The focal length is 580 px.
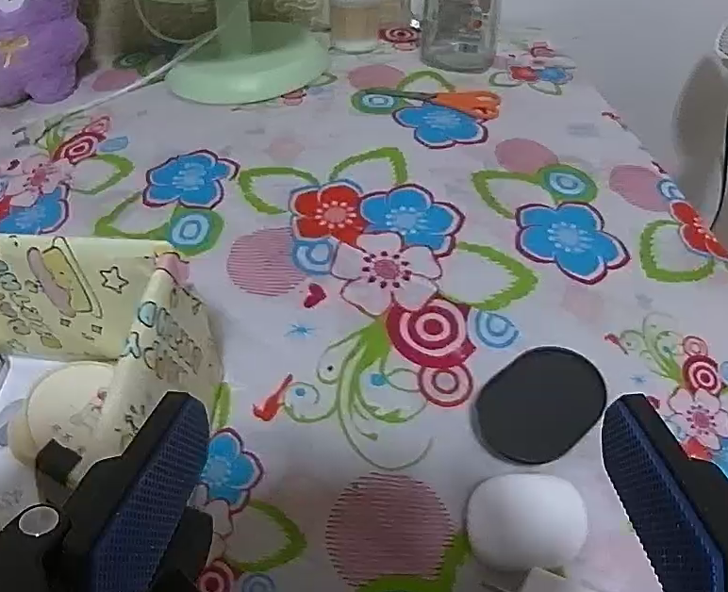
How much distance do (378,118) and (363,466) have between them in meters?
0.323

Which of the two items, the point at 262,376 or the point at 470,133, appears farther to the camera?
the point at 470,133

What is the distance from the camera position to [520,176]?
42.8 cm

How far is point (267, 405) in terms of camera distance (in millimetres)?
294

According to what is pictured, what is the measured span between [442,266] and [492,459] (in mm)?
135

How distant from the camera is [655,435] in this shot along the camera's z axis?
89mm

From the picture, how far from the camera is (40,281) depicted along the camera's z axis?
25.0cm

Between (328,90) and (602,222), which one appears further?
(328,90)

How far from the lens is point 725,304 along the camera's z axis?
13.07 inches

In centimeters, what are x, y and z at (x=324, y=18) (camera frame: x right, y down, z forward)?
(-5.0, -32.7, 63.2)

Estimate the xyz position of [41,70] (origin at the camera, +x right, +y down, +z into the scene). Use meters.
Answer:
(-0.347, -0.229, 0.511)

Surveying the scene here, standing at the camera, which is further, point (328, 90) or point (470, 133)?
point (328, 90)

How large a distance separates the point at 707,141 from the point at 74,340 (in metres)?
0.948

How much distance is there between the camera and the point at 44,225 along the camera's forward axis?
0.397 meters

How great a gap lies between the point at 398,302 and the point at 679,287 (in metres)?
0.188

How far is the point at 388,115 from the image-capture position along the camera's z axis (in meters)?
0.492

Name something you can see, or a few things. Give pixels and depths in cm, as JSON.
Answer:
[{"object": "white puck", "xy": [527, 522], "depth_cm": 22.9}]

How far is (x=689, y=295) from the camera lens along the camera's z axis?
33.9 cm
